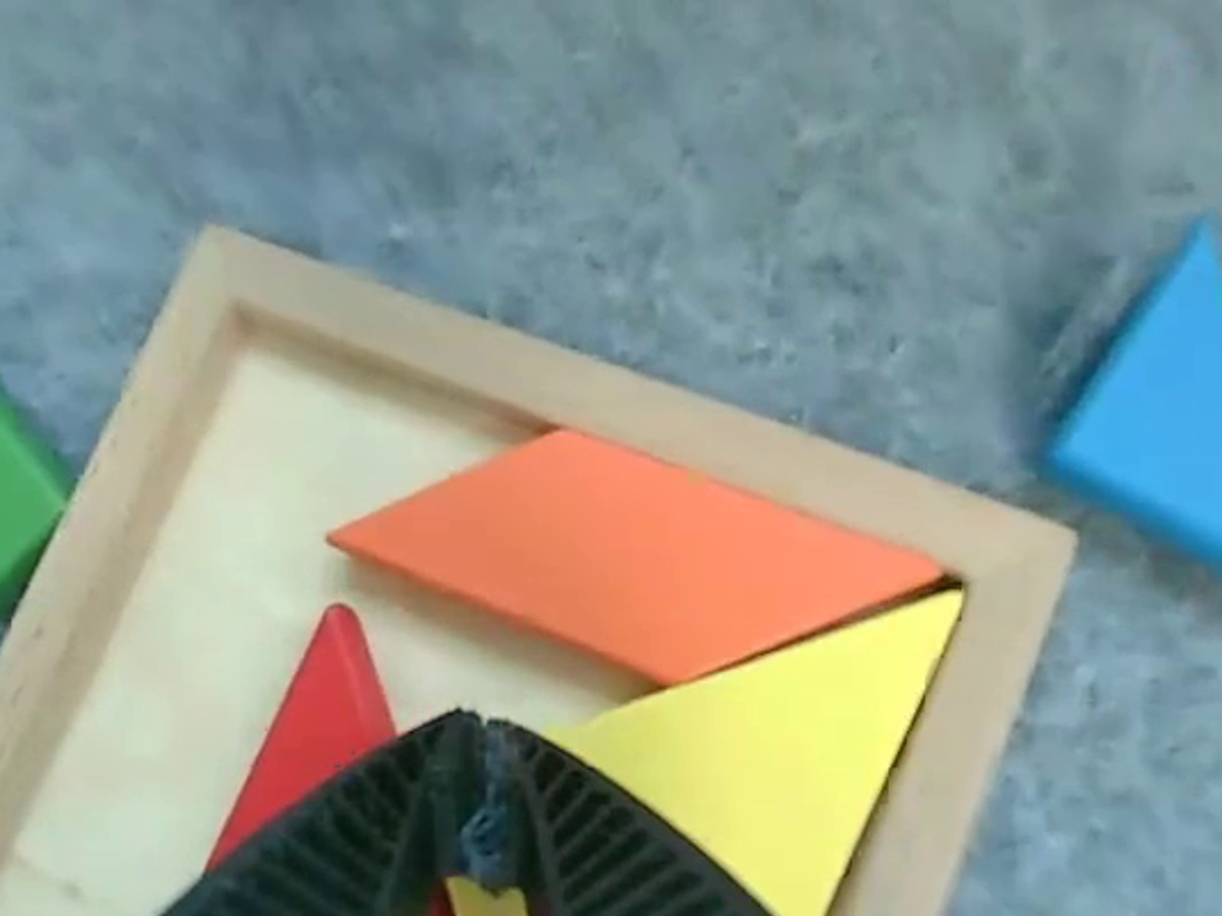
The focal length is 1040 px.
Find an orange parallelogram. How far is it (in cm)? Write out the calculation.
Pixel: (638, 558)
Edge pixels: (600, 656), (668, 465)
Size in the image = √((668 - 600)² + (656 - 465)²) = 203 px
True size ≈ 2.8 cm
Depth = focal length · true size / size in the image = 1040 · 2.8 / 203 = 14.3 cm
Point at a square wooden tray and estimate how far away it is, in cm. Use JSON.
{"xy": [87, 572], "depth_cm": 16.0}
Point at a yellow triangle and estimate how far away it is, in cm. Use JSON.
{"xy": [798, 754], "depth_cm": 13.5}
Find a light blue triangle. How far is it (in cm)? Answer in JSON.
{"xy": [1163, 412], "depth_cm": 13.3}
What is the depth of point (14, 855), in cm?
15.7
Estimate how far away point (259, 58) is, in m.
0.18
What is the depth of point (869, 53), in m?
0.16
